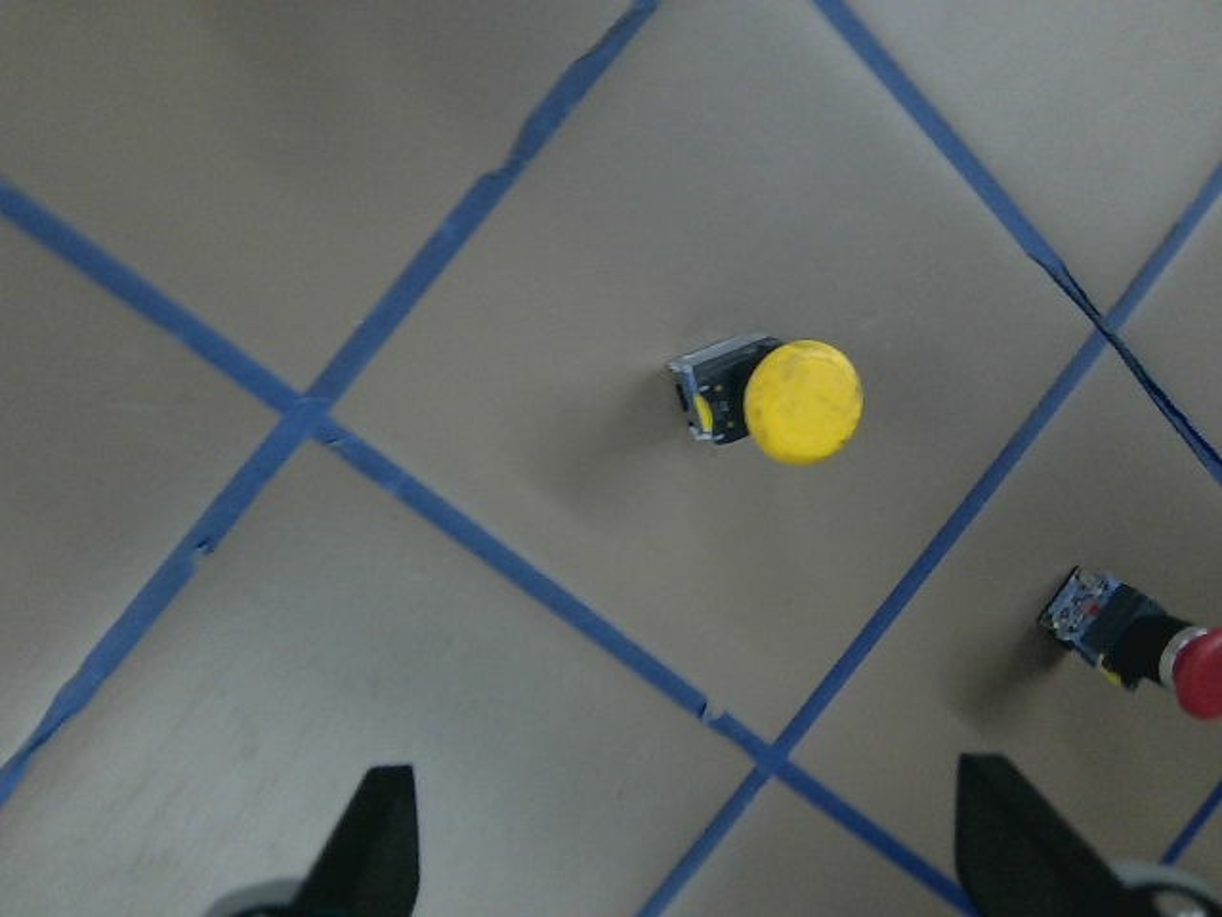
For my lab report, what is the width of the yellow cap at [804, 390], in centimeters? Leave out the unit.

3.6

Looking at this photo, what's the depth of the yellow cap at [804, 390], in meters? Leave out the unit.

0.276

